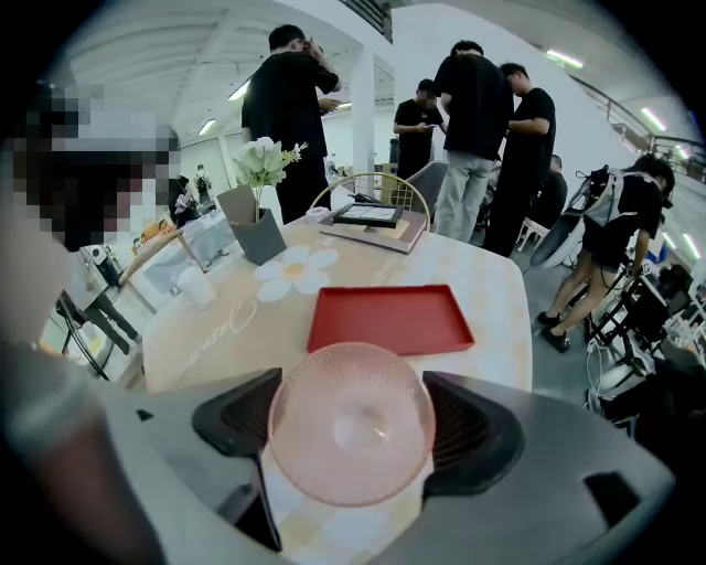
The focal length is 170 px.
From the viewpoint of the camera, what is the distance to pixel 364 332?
0.666 ft

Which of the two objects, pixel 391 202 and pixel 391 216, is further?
pixel 391 202

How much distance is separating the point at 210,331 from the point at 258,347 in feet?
0.35

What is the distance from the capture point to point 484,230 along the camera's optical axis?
5.872 feet

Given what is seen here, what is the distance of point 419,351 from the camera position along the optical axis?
0.576ft

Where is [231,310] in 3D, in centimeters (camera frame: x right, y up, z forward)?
(-20.9, -4.0, 24.5)

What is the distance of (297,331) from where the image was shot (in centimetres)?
21.3

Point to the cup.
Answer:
(351, 435)

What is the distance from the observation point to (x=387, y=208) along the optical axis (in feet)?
1.31

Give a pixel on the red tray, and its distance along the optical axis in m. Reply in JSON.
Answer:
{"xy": [388, 318], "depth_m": 0.216}

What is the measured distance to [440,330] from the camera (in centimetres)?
19.7

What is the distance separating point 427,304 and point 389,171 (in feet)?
7.41

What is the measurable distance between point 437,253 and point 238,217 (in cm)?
42.6

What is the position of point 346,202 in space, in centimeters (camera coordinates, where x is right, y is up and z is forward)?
(-3.1, 39.1, 71.9)

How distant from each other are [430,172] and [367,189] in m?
1.71

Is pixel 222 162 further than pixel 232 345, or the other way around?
pixel 222 162

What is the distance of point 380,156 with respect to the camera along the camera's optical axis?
2585 millimetres

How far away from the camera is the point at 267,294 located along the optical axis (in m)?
0.27

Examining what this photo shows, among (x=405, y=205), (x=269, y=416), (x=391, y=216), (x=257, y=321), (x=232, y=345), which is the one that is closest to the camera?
(x=269, y=416)
